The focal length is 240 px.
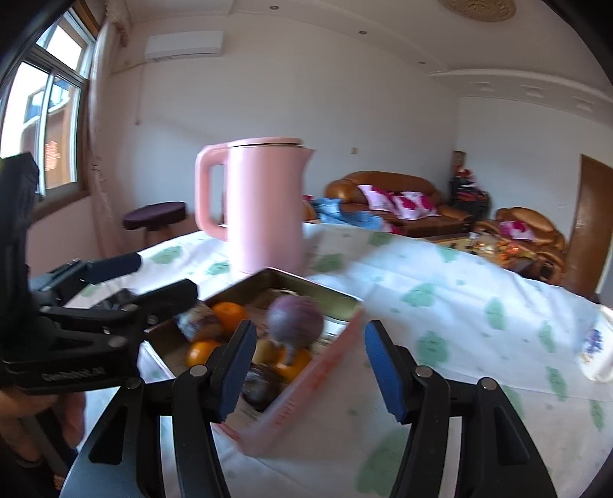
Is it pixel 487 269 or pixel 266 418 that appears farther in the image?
pixel 487 269

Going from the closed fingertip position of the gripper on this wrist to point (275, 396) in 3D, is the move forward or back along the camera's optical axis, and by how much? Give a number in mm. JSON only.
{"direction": "forward", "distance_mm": 38}

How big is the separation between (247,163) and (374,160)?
119.21 inches

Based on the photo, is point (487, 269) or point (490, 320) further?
point (487, 269)

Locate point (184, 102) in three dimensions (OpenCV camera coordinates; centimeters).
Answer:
(-122.4, -157.8, 165.9)

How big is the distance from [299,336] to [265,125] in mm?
2521

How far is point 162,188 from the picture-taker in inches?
75.53

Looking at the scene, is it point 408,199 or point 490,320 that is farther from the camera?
point 408,199

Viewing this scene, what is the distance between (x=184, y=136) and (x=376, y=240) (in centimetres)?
227.4

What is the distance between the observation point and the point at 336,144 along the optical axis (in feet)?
8.48

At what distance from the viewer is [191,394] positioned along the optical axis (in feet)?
0.20

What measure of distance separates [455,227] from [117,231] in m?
3.85

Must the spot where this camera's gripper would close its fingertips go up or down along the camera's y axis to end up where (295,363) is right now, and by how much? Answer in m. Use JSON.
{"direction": "down", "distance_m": 0.048}

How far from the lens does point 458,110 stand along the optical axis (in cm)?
319.7

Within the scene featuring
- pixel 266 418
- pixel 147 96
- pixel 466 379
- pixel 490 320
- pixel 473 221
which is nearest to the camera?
pixel 266 418

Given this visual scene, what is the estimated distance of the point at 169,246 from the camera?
421mm

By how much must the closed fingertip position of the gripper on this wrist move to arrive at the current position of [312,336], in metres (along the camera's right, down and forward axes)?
(0.002, 0.023, 0.058)

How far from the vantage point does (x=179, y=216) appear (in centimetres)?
171.3

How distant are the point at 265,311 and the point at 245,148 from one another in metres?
0.23

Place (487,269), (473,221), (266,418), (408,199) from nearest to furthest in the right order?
(266,418), (487,269), (408,199), (473,221)

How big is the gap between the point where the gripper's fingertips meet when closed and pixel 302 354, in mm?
79

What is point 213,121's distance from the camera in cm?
189.2

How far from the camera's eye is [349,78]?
7.433 feet

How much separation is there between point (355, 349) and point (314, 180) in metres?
2.63

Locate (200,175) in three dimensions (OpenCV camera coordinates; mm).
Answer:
(-181, -146, 340)

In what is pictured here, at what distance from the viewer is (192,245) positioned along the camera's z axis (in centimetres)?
44.4

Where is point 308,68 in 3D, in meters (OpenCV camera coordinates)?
(-0.013, -2.251, 2.022)
